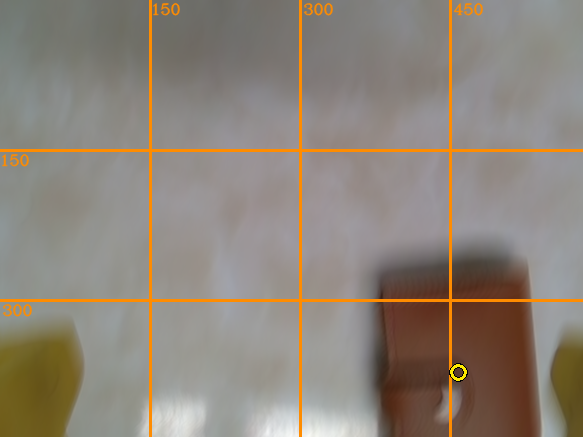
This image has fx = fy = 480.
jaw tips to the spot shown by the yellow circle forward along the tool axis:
3.5 inches
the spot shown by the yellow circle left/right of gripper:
right
